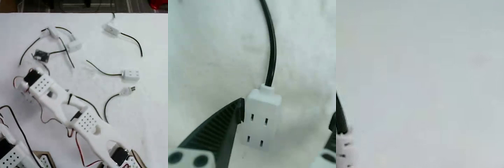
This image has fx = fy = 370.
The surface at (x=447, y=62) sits 355 mm from the camera.
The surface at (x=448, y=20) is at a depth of 417 mm.
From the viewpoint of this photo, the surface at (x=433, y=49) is 369 mm away.
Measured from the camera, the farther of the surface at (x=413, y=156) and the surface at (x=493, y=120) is the surface at (x=493, y=120).
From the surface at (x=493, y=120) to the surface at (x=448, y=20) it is 154 mm.
